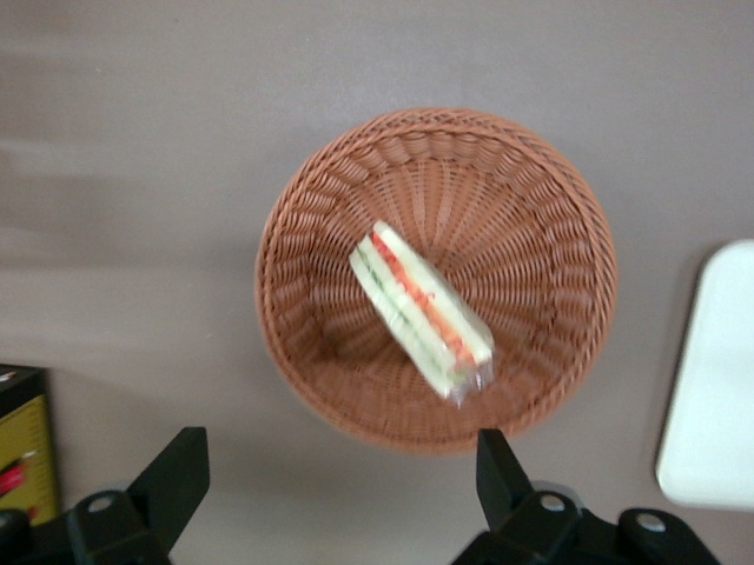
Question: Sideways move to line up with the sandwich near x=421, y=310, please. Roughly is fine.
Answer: right by 4 cm

